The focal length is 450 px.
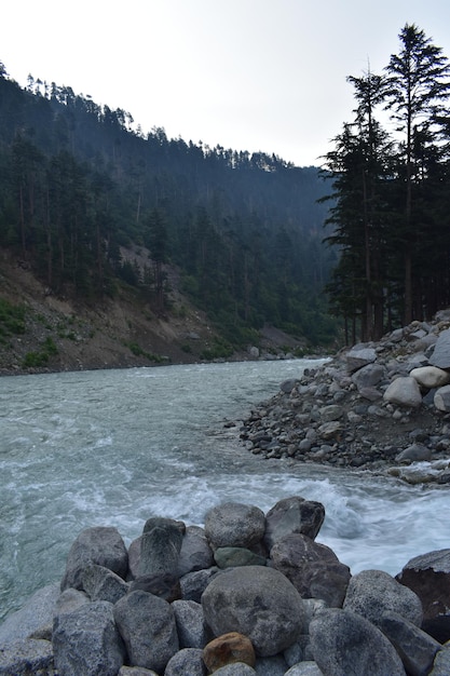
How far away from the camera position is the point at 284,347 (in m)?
76.9

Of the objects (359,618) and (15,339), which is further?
(15,339)

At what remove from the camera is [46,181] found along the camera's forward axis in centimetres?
6469

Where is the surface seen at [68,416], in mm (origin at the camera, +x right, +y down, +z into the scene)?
(-6430, 3215, 18375)

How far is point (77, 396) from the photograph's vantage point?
24.0 metres

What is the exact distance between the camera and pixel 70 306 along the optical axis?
52.2 m

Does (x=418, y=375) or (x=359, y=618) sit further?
(x=418, y=375)

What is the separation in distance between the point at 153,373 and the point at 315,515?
114 ft

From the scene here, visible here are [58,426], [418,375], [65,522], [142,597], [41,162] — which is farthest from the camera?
[41,162]

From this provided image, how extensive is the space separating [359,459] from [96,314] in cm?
4734

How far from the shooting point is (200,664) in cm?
385

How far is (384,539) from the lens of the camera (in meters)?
7.29

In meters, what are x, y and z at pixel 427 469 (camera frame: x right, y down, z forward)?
(4.64, 3.00, 10.23)

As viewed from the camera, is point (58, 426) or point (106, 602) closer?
point (106, 602)

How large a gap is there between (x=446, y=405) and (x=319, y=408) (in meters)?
3.89

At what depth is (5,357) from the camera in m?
37.9

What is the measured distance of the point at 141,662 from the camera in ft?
13.0

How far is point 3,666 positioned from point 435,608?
3.97 metres

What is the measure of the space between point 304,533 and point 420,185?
26.3 metres

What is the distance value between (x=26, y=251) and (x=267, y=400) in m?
45.0

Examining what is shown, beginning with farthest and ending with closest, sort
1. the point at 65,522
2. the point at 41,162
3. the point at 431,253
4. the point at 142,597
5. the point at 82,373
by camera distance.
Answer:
1. the point at 41,162
2. the point at 82,373
3. the point at 431,253
4. the point at 65,522
5. the point at 142,597

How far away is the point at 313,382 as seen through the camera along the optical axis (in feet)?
56.3

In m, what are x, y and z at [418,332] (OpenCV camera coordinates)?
(7.63, -0.23, 17.67)
